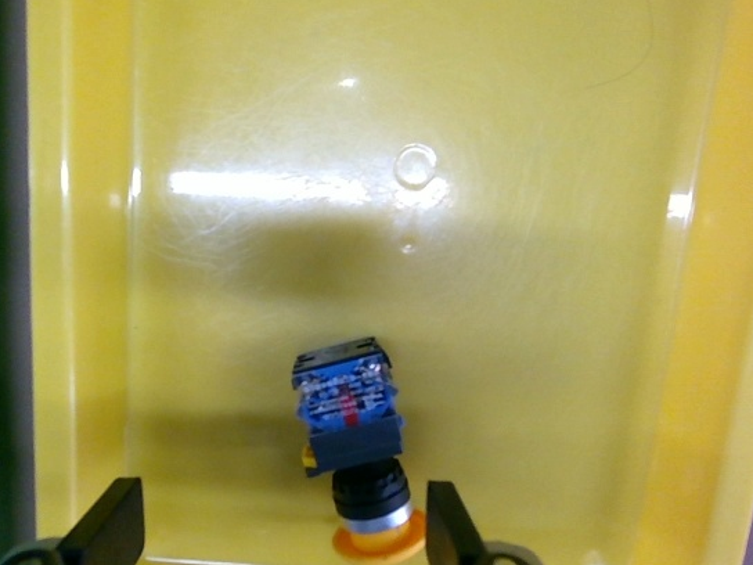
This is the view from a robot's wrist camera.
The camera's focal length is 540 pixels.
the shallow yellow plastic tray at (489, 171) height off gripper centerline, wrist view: 4.1 inches up.
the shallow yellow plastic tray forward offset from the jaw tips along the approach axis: 2.1 inches.
